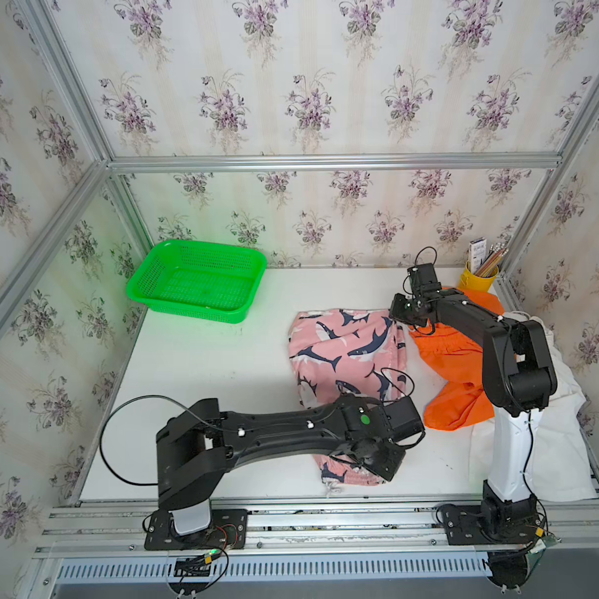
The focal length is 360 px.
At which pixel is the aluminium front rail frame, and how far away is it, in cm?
(90, 546), 73.0 cm
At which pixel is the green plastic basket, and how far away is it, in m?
(207, 281), 1.187 m
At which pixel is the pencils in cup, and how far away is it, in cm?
(483, 260), 108.6 cm
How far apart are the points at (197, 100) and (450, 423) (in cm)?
98.7
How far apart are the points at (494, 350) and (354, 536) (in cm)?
48.1
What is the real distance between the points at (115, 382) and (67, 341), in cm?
21.6
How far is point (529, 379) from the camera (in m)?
0.56
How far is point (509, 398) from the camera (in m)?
0.56
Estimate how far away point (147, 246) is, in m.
1.15
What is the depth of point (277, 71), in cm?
83.4
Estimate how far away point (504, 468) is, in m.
0.63
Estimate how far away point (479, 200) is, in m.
1.10
